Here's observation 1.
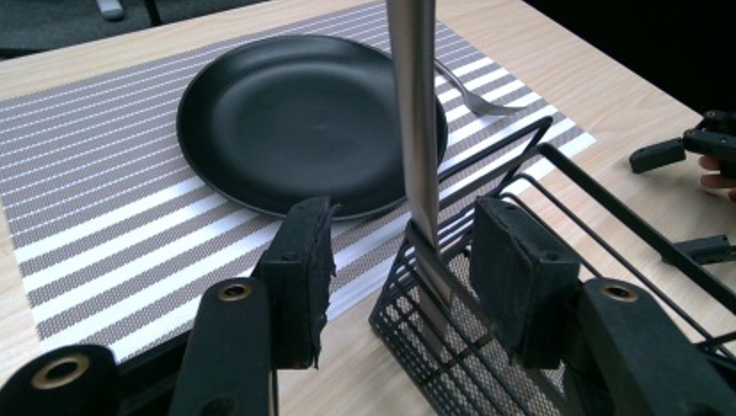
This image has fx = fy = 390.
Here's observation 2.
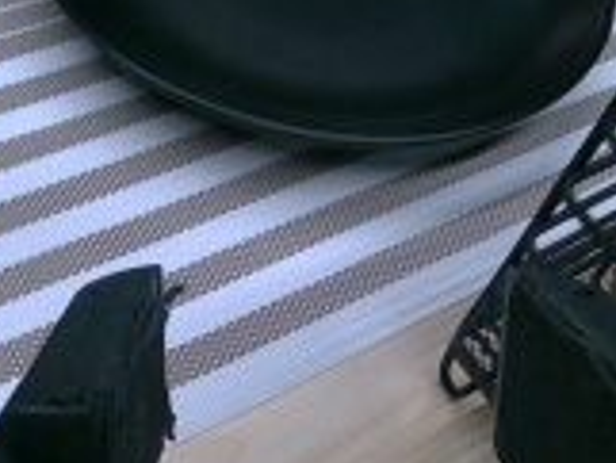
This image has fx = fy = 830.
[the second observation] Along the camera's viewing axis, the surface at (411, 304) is 251 mm out.
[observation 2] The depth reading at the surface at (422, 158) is 287 mm.
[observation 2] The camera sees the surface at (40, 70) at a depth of 285 mm.
